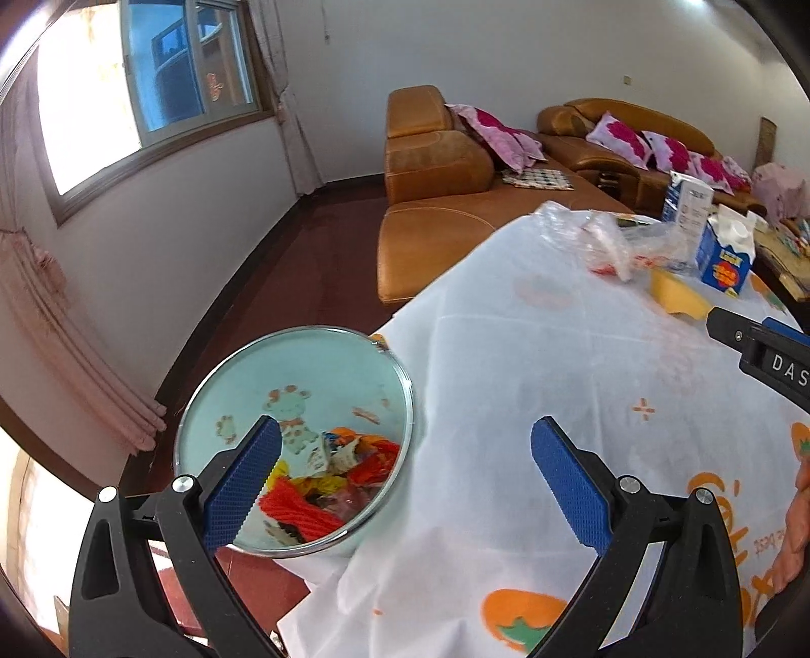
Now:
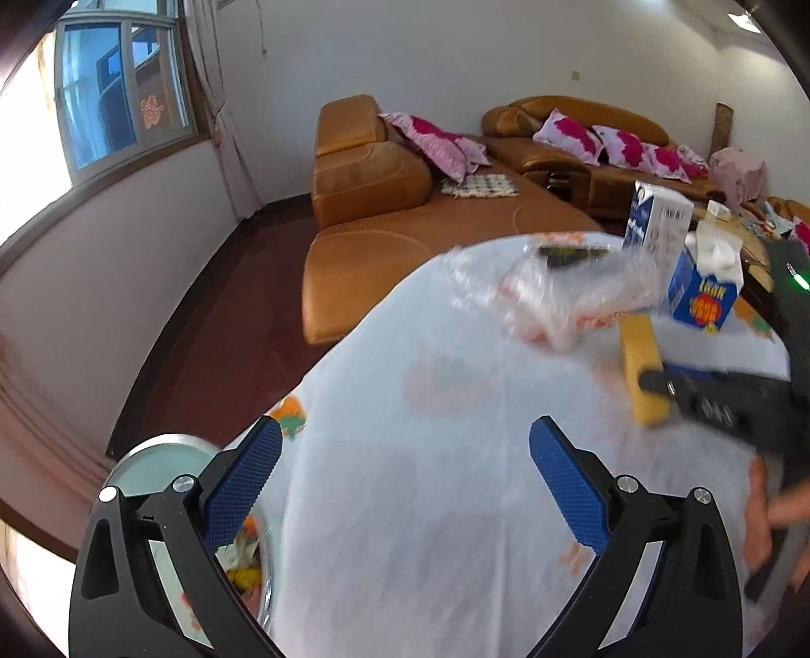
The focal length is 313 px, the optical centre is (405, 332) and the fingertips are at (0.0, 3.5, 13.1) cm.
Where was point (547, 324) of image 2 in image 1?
[615, 256]
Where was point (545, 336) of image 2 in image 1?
[612, 266]
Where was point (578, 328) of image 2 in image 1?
[635, 264]
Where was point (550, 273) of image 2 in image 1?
[615, 224]
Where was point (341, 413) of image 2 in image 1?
[470, 302]
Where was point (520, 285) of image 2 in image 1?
[598, 228]
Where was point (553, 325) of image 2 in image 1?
[619, 257]
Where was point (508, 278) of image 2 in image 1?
[587, 224]
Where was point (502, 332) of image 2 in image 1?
[577, 265]
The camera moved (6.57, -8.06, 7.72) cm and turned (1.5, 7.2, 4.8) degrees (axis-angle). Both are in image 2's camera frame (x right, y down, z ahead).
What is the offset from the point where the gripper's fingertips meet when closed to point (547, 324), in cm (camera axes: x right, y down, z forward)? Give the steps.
In image 1: (615, 256)
Lens distortion: too large to triangulate
Depth ~ 21.7 cm
Right of the camera ~ 10.6 cm
Down from the camera ~ -0.6 cm
Offset = (right, down, depth) - fingertips = (10.6, -0.6, 21.7) - (0.0, 3.5, 13.1) = (10.6, -4.1, 8.6) cm
Between the fingers? no
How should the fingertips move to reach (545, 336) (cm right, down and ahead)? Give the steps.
In image 1: (612, 266)
Lens distortion: too large to triangulate
Depth ~ 23.3 cm
Right of the camera ~ 11.2 cm
Down from the camera ~ 0.3 cm
Offset = (right, down, depth) - fingertips = (11.2, 0.3, 23.3) - (0.0, 3.5, 13.1) = (11.2, -3.2, 10.2) cm
Between the fingers? no
